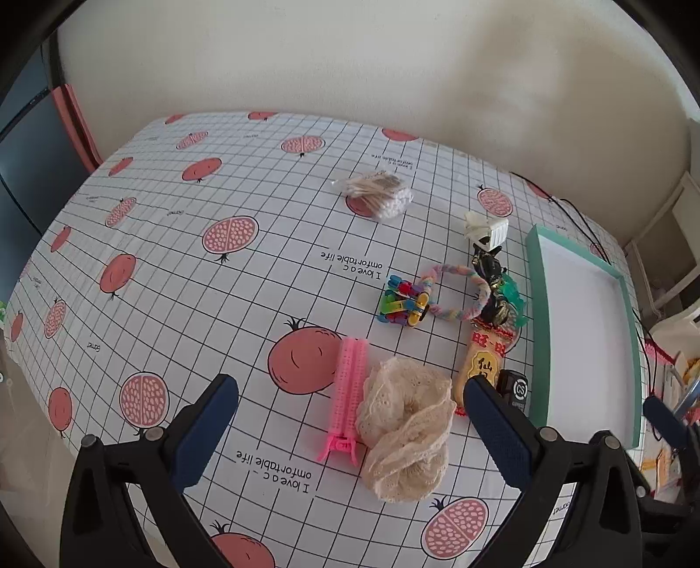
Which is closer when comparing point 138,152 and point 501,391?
point 501,391

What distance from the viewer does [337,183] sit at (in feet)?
1.132

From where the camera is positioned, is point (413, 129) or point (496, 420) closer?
point (496, 420)

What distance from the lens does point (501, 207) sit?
0.350 metres

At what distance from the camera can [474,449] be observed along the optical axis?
0.653 feet

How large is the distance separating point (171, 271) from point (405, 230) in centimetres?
28.8

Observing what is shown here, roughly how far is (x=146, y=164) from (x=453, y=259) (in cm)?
60.0

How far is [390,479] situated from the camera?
0.165 meters

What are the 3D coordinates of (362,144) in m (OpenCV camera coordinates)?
(0.027, -0.264, 0.401)

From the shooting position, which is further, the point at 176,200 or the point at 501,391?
the point at 176,200

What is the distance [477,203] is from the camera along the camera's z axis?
34.6 centimetres

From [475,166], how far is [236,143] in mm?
434

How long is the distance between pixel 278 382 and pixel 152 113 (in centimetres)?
100.5

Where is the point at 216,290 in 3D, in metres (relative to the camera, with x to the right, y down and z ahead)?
(-0.139, -0.010, 0.265)

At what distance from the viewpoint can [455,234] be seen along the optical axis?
0.314m

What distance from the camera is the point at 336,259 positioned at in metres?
0.287

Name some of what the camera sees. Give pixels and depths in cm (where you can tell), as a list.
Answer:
- cream lace scrunchie [405,431]
- pink hair clip [344,400]: 19.8 cm
- pastel braided ring [456,291]

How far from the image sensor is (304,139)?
405 mm
